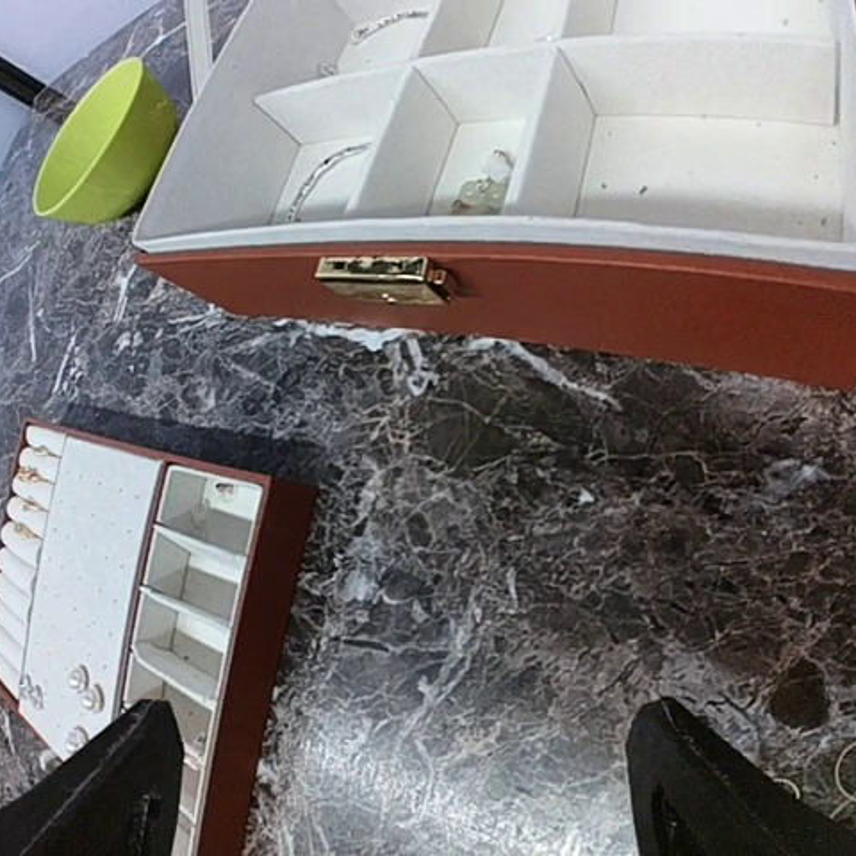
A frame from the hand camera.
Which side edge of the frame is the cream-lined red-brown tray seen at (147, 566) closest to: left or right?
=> Left.
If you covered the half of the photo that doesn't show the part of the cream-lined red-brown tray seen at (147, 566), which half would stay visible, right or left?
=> Left.
